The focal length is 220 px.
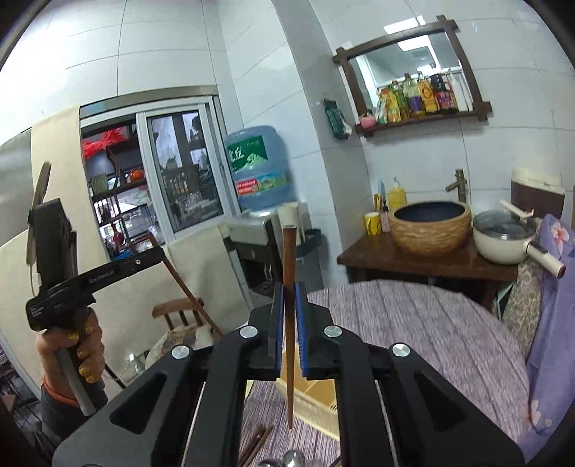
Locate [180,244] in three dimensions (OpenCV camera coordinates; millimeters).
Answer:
(-521, 62, 987)

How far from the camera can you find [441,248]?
67.0 centimetres

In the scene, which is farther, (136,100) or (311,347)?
(136,100)

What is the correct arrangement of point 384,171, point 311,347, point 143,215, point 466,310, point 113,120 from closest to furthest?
point 311,347 < point 466,310 < point 113,120 < point 143,215 < point 384,171

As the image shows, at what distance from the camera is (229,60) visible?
1067 millimetres

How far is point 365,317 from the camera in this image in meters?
0.54

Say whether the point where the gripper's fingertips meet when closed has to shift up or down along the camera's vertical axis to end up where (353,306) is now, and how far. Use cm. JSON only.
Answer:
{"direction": "down", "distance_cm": 18.1}

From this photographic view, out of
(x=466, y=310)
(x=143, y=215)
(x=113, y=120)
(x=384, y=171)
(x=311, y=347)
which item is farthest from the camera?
(x=384, y=171)

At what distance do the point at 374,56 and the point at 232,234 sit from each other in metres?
1.26

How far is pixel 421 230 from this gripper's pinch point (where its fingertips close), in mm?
732

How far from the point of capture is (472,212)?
2.687 feet

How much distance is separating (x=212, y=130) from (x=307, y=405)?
1253mm

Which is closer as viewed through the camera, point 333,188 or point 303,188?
point 333,188

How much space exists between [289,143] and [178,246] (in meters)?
0.73

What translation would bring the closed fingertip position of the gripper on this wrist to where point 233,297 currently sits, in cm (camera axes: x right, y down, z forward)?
(-30.6, 32.8, 104.6)

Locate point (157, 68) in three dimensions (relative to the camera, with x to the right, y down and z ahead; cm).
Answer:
(-71.1, -89.3, 79.1)

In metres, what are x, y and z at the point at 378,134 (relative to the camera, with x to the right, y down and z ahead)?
(0.498, -0.538, 1.059)

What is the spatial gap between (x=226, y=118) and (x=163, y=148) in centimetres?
40.1

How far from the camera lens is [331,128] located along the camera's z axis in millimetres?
960

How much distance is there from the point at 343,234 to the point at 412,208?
36.7 centimetres

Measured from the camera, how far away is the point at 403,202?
41.69 inches

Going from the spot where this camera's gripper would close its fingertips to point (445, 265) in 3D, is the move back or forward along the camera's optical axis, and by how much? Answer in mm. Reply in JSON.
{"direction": "forward", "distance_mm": 499}

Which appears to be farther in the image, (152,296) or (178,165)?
(178,165)

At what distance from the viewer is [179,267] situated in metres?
0.98

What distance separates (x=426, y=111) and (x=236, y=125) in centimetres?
103.1

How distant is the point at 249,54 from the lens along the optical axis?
0.94 m

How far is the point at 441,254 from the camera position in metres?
0.69
